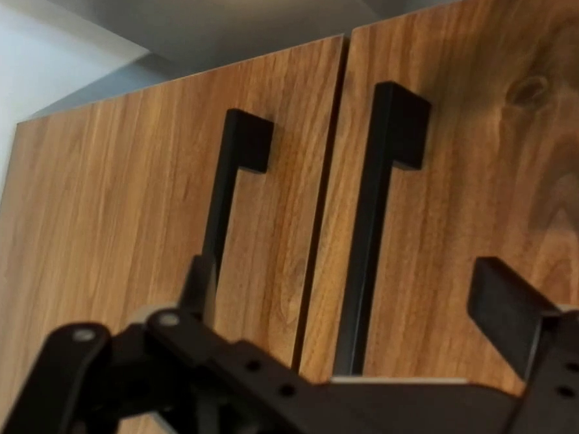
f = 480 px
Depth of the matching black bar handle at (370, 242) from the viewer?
The matching black bar handle at (370, 242) sits about 20.7 centimeters away.

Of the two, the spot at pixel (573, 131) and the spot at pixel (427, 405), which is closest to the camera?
That's the spot at pixel (427, 405).

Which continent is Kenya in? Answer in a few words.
It's in Africa.

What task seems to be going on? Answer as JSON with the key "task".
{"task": "reaching toward a cabinet handle, perhaps to open it"}

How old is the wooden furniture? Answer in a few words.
Can't tell from the photo.

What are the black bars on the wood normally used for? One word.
Pulling

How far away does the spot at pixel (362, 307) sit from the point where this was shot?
Roughly 20.4 centimeters from the viewpoint.

